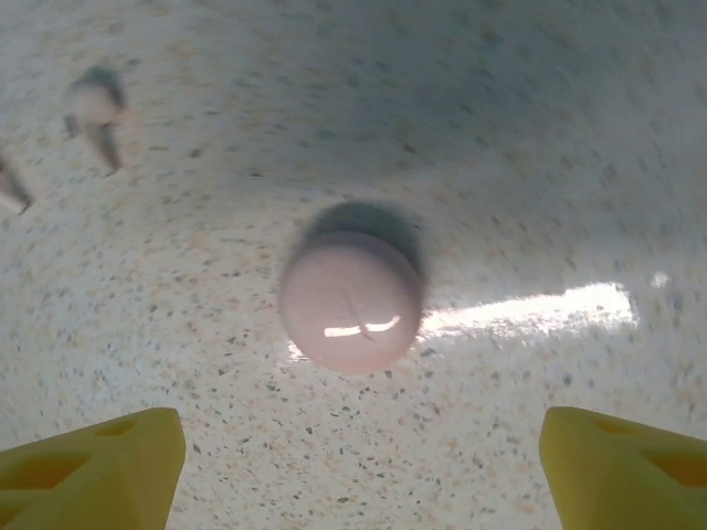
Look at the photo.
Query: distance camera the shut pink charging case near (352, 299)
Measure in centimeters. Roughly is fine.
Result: 14 centimeters.
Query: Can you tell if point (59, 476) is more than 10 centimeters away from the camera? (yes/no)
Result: No.
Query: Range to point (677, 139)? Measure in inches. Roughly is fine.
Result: 5 inches.
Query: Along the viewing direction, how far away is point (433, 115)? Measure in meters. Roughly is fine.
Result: 0.13 meters.
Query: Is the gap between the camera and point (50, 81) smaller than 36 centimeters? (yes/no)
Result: Yes.
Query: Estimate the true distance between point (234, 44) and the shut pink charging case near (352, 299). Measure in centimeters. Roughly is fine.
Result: 9 centimeters.
